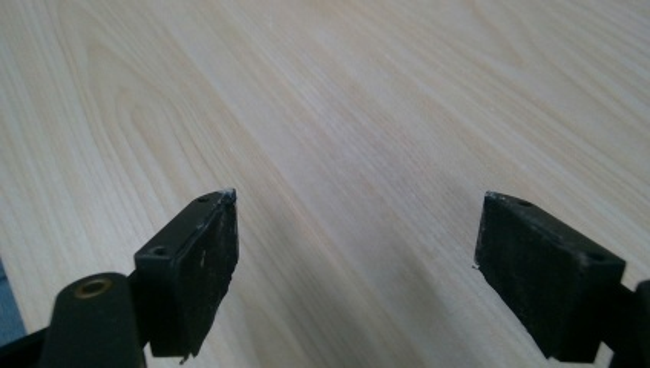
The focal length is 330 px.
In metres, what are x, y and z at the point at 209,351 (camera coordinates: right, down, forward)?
(-0.041, 0.060, 0.119)

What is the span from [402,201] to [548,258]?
7.2cm

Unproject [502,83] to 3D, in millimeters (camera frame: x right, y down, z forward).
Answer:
(87, -49, 163)

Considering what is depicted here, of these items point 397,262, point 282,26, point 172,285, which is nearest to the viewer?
point 172,285

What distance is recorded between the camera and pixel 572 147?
14.8cm

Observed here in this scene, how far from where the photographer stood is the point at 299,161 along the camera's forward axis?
14.8cm

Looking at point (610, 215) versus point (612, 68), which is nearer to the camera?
point (610, 215)

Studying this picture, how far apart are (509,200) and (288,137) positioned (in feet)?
0.315

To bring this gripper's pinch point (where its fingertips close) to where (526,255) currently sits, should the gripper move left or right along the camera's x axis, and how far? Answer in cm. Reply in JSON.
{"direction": "right", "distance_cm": 3.7}

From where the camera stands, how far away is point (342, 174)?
0.145 meters

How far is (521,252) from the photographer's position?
77 millimetres

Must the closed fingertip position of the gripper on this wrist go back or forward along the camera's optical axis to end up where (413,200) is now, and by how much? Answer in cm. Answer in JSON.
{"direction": "forward", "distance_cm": 2.7}

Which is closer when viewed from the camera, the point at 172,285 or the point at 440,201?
the point at 172,285

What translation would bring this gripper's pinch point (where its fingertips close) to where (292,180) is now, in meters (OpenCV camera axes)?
(-0.023, -0.008, 0.032)

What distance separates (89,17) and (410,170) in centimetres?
19.4

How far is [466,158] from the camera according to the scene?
0.481 ft

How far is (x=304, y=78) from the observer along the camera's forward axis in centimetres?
16.6

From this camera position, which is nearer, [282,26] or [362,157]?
[362,157]

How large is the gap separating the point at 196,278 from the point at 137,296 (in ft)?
0.037

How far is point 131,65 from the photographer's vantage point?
17.1cm

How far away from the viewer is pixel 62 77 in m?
0.168

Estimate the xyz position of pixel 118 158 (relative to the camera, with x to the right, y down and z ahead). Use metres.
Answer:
(-0.093, -0.011, 0.149)

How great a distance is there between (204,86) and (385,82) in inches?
3.52

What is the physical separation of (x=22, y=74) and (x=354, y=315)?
0.201 meters

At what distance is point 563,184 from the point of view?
14.1cm

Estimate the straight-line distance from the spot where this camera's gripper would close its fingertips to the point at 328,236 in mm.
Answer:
27

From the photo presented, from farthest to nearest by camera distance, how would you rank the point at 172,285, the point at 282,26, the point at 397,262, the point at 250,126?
the point at 282,26 → the point at 250,126 → the point at 397,262 → the point at 172,285
